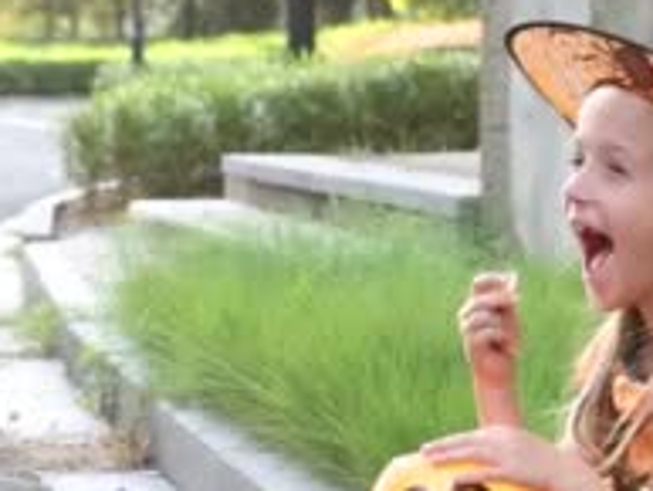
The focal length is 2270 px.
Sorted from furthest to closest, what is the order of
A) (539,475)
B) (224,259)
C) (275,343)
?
1. (224,259)
2. (275,343)
3. (539,475)

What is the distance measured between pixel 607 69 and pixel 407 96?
35.0 ft

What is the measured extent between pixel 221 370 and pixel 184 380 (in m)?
0.19

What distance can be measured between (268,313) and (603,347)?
2841mm

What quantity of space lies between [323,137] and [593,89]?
10512 mm

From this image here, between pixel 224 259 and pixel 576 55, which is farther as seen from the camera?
pixel 224 259

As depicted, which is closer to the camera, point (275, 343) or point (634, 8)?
point (275, 343)

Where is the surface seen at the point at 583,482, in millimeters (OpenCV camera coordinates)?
(323, 297, 2833)

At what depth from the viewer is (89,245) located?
11.1 m

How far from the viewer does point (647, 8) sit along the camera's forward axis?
305 inches

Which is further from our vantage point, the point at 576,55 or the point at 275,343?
the point at 275,343

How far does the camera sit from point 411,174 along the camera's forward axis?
33.1 feet

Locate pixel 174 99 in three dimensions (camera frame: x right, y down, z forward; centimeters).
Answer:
(-91, -87, 1360)

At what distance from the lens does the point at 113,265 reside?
832cm

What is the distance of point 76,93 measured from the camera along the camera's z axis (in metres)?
36.5

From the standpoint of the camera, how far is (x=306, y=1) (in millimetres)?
18693

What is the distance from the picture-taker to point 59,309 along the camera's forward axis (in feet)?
28.4

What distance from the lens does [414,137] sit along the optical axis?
44.8 ft

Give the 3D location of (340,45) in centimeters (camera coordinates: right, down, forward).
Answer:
(14, -203, 2318)

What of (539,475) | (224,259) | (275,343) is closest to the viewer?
(539,475)

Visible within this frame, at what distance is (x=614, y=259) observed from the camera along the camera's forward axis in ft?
9.81

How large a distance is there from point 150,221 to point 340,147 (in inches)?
129

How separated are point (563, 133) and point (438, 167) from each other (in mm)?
3435
